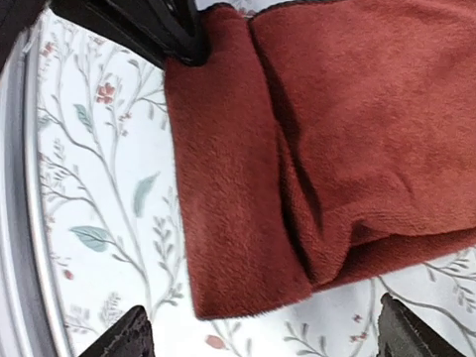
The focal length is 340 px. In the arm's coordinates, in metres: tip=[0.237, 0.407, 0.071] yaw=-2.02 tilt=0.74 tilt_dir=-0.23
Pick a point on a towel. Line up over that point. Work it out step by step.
Towel: at (369, 134)
Where the gripper would land: (275, 311)
Offset right in the picture ≈ 0.041 m
Offset up in the picture ≈ 0.072 m
Picture right, in the arm's axes = (cos(yaw), sin(yaw)) = (cos(-2.02), sin(-2.02)) = (-0.434, -0.901)
Picture up, in the arm's axes = (-sin(yaw), cos(yaw)) = (0.901, -0.434)
Move = offset right * picture right + offset up * picture up = 0.041 * (-0.434, -0.901) + 0.072 * (0.901, -0.434) = (0.047, -0.068) m
Goal = tip + move = (0.237, 0.407) + (0.047, -0.068) = (0.284, 0.339) m
Distance to move = sqrt(0.047^2 + (-0.068)^2) = 0.083 m
Lined up to begin with (within 0.02 m)? 0.083 >= 0.02, so no
